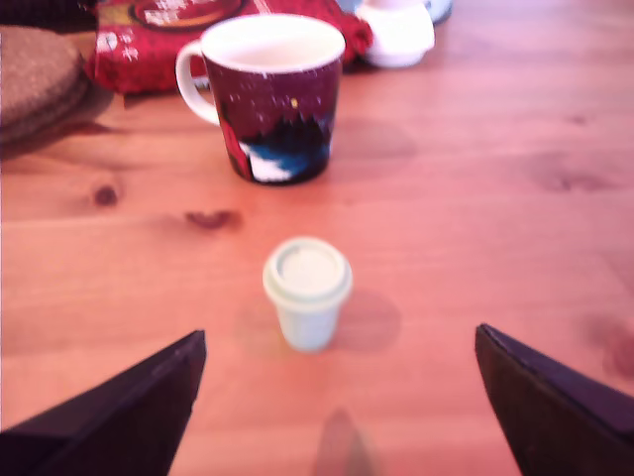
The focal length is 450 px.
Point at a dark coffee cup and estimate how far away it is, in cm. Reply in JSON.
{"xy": [271, 94], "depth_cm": 23.9}
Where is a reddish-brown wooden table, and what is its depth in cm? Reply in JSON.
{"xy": [476, 199], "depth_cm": 28.6}
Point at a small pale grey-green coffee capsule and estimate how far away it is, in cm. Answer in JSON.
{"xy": [307, 291], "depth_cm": 17.5}
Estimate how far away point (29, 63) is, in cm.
34.1
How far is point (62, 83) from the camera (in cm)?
33.3
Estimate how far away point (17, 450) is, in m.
0.063
